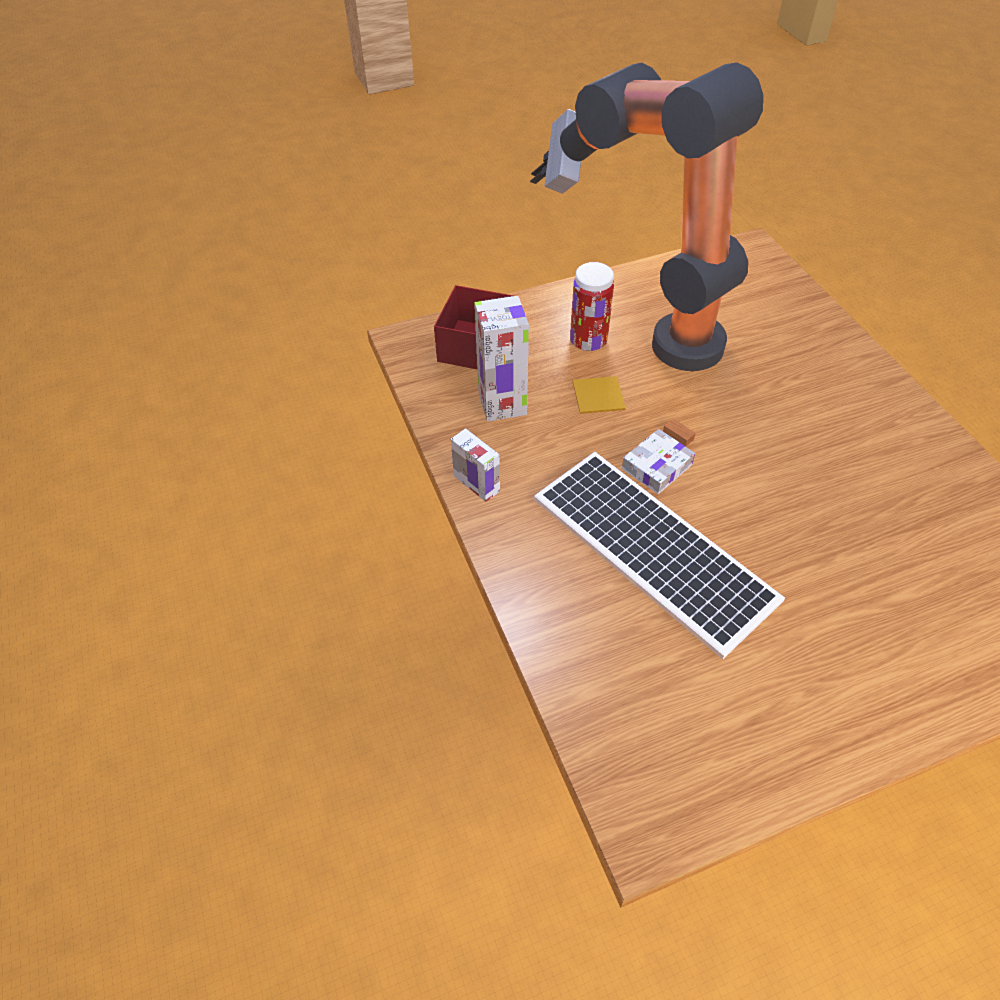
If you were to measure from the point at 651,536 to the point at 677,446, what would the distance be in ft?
0.561

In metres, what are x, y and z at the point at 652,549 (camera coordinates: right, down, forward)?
(0.215, 0.070, 1.182)

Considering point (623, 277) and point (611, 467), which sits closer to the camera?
point (611, 467)

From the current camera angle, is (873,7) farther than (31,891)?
Yes

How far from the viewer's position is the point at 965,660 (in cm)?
108.9

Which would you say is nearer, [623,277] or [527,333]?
[527,333]

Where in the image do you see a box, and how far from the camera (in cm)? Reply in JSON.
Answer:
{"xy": [502, 357], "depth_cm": 125.8}

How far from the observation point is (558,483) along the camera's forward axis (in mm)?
1258

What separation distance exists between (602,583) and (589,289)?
49.5cm

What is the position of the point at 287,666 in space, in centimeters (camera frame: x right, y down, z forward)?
(-44.7, 35.0, 176.2)

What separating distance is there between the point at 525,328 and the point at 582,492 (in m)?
0.256

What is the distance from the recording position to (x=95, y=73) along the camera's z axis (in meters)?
3.416

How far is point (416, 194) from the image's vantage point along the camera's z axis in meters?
2.847

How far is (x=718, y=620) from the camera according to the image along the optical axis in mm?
1110

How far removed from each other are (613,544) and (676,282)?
445 mm

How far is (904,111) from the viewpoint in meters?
3.153

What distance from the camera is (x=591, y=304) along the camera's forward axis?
54.15 inches

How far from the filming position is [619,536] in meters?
1.196
